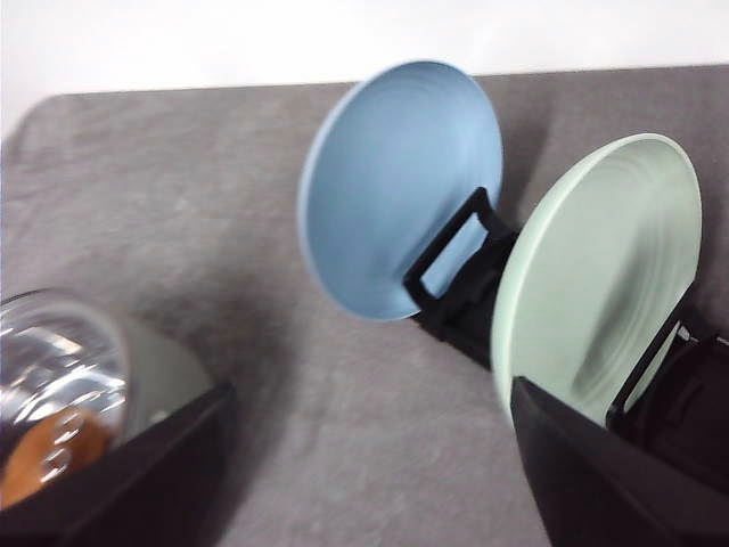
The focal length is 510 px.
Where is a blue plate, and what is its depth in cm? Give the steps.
Position in the image: (408, 143)
Edges: (320, 283), (471, 79)
Apparent span = sqrt((471 - 320)**2 + (283 - 79)**2) = 254 px
Physical span ~ 19.2 cm
Distance from the camera = focal length * physical span / apparent span = 510 * 19.2 / 254 = 38.6 cm
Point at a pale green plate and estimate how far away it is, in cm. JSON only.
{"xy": [604, 261], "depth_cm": 34.0}
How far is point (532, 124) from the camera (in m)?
0.536
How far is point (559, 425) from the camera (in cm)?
10.0
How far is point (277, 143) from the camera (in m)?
0.644
